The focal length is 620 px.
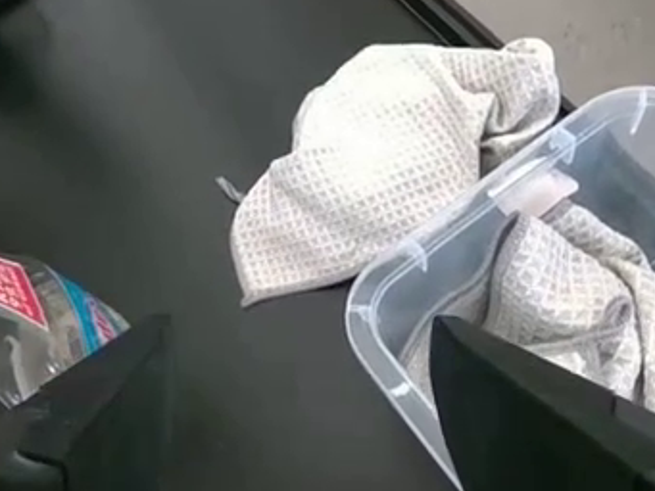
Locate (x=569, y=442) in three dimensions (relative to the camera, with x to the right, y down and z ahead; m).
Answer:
(0.027, 0.022, 0.073)

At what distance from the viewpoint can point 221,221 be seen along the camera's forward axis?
1.534 ft

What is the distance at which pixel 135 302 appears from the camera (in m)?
0.448

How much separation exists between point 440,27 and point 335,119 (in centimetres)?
14.0

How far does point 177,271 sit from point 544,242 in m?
0.262

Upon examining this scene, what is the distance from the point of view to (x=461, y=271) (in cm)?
31.0

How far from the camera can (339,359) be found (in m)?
0.412

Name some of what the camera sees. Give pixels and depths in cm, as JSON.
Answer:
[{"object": "grey towel", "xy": [632, 344], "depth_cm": 29.1}]

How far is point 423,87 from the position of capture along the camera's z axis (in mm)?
450

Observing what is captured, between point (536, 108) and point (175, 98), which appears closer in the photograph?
point (536, 108)

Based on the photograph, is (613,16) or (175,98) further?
(613,16)

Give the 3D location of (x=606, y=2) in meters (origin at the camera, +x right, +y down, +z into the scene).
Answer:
(0.681, -0.602, 1.609)

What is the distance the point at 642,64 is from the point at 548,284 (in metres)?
1.443

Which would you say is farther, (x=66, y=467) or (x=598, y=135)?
(x=598, y=135)

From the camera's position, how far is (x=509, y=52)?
42.5 centimetres

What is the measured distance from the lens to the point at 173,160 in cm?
49.7

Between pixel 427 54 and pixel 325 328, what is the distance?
0.209m

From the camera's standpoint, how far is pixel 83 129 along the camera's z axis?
1.719ft
